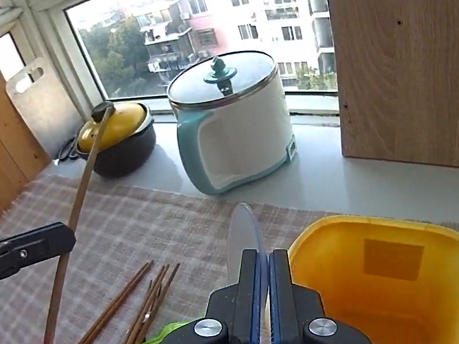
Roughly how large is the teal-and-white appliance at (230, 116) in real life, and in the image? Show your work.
True size ≈ 18.6 cm
Edges: (217, 56), (245, 182)
Size in pixels = sqrt((245 - 217)^2 + (182 - 56)^2) = 129 px
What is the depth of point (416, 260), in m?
0.255
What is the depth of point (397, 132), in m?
0.464
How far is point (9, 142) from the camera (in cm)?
62.9
